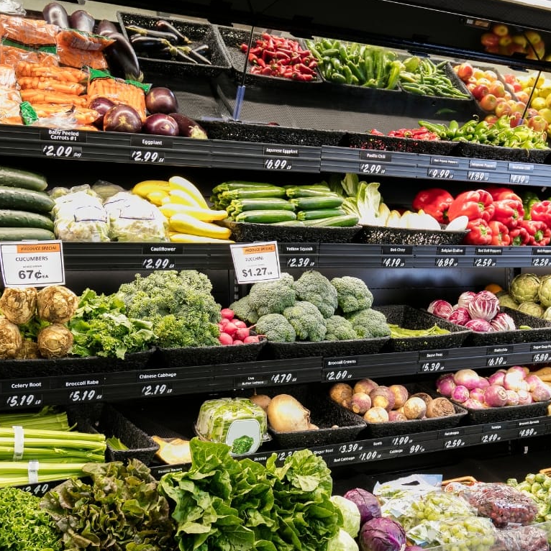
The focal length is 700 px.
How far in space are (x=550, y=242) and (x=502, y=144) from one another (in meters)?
0.66

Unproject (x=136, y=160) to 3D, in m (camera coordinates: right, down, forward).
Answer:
(-0.53, -0.43, 2.68)

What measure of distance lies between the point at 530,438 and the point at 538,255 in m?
1.22

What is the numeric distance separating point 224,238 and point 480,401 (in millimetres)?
1619

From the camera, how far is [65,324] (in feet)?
8.32

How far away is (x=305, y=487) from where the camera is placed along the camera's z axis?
2.09 meters

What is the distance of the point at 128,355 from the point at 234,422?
540mm

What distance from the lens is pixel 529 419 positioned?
366 centimetres

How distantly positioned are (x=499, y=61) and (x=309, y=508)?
1.95m

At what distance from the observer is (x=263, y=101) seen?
336cm

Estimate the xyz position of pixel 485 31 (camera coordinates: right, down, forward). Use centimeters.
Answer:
(74, -86, 252)

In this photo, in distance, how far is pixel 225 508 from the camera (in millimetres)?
1927

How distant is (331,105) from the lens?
3.55 m

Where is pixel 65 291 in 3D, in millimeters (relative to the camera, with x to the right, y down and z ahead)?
(-728, 57, 2439)

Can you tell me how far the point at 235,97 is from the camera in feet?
10.5

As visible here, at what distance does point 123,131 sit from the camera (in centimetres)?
269

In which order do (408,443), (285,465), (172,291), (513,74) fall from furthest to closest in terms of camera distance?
(513,74)
(408,443)
(172,291)
(285,465)

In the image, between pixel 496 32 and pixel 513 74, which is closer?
pixel 496 32

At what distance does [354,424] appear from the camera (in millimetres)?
3132

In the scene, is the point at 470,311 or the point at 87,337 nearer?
the point at 87,337

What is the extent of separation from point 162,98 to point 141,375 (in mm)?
1114

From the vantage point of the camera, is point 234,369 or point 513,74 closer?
point 234,369

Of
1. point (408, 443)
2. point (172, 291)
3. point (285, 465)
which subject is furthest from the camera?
point (408, 443)
